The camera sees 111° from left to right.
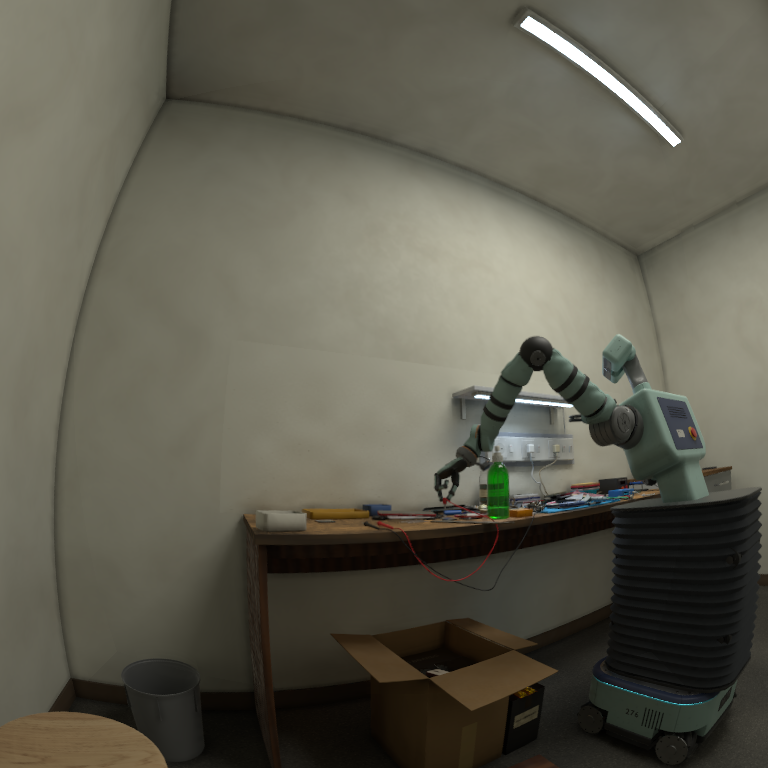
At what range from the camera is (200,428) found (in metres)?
1.220

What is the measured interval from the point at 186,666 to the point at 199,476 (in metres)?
0.633

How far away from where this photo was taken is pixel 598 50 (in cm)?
112.2

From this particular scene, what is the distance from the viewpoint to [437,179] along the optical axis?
1928mm

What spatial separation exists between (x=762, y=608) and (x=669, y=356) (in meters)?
1.911

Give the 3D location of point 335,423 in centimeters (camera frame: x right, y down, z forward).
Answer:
(-17.5, 14.3, 141.6)

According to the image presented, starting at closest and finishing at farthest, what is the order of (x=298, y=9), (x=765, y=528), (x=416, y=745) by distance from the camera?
(x=416, y=745) < (x=298, y=9) < (x=765, y=528)

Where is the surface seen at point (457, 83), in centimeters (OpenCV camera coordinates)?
(34.3, -140.1, 145.0)

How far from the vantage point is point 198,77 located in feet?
4.321

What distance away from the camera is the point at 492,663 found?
2.609 feet

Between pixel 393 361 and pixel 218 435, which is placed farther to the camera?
pixel 393 361

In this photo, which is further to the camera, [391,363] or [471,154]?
[471,154]

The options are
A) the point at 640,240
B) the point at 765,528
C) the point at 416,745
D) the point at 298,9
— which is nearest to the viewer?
the point at 416,745

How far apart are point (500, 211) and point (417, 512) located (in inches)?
68.39

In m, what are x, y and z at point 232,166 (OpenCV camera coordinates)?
(-0.665, -0.955, 1.468)

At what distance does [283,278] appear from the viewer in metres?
1.457

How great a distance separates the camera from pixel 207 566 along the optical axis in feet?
3.682

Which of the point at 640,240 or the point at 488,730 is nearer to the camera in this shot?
the point at 488,730

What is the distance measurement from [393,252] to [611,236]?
77.57 inches

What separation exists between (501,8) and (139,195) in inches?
65.49

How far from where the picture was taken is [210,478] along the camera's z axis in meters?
1.198

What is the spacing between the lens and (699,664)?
0.597 m

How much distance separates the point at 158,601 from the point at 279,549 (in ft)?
1.861
